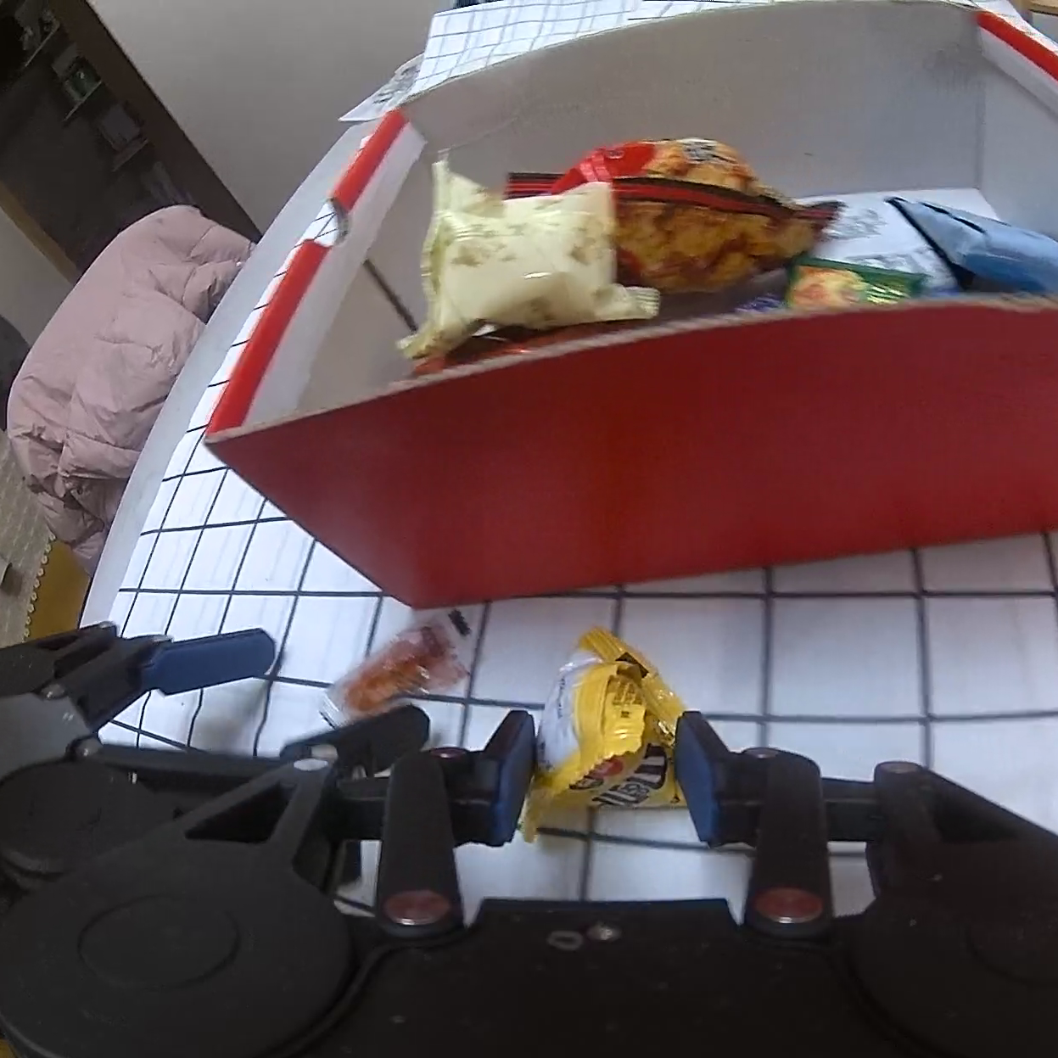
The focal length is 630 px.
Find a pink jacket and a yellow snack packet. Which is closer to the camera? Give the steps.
Pink jacket: pixel (89, 392), depth: about 67.8 cm
Yellow snack packet: pixel (607, 729), depth: about 13.0 cm
Depths: 13.0 < 67.8
Answer: yellow snack packet
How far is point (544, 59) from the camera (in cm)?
20.9
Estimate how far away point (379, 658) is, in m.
0.205
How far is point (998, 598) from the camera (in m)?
0.167
